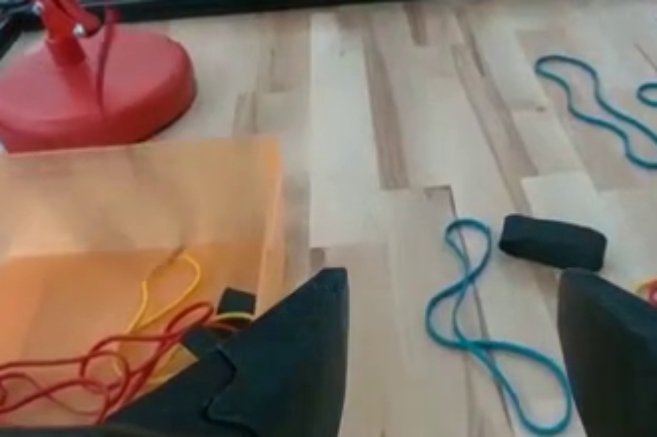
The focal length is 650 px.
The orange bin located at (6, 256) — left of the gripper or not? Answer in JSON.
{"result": true}
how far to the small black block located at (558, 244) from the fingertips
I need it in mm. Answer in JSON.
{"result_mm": 239}
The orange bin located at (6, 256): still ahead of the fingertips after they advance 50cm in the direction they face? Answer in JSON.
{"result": false}
